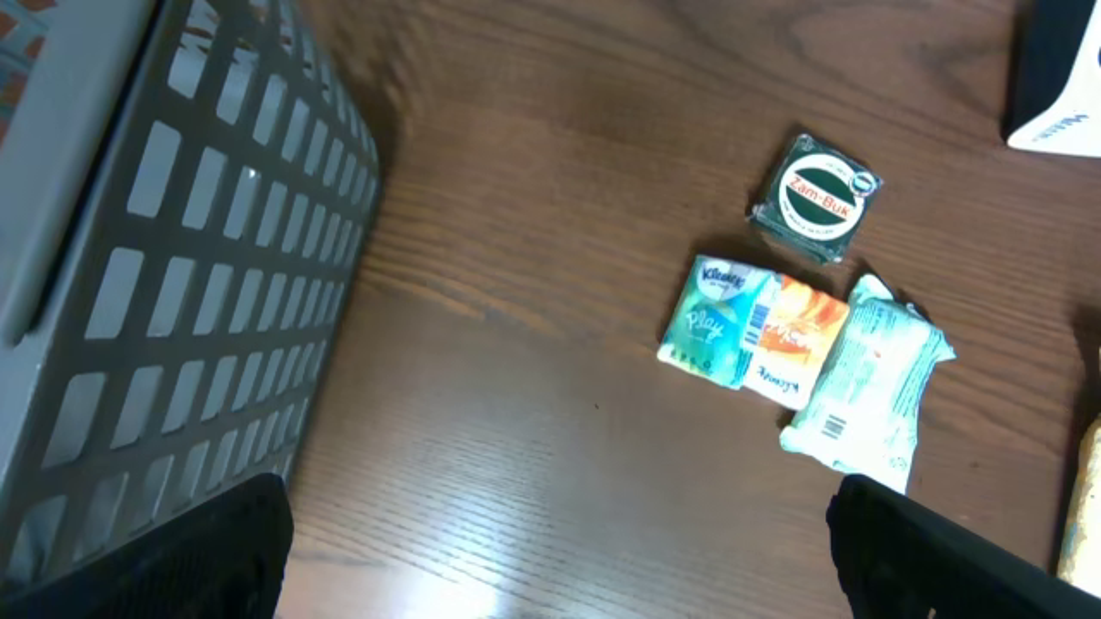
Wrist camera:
* **gripper opening for the small green packet at (823, 188):** 62 millimeters
* **Euclidean distance the small green packet at (823, 188) to the grey slotted basket at (166, 360):** 362 millimeters
* **depth to the grey slotted basket:** 189 millimeters
